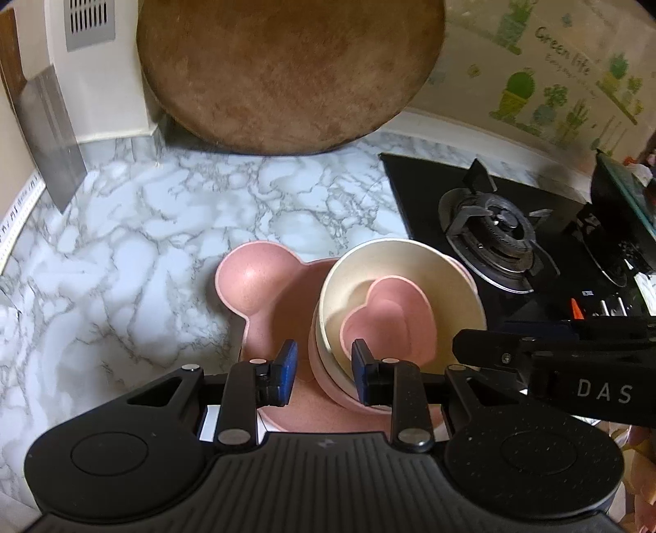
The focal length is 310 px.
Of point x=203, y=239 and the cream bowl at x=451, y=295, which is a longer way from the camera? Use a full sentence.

Comparing how far point x=203, y=239 and the cream bowl at x=451, y=295 are from the camera, the farther is point x=203, y=239.

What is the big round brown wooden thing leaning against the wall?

It looks like a round wooden cutting board.

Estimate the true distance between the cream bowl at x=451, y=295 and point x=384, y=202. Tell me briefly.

Straight-line distance, the cream bowl at x=451, y=295 to point x=384, y=202: 24.7 cm.

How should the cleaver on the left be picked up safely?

Grasp it by its wooden handle and keep clear of the blade's edge.

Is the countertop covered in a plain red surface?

No, the countertop has a white and grey marble pattern.

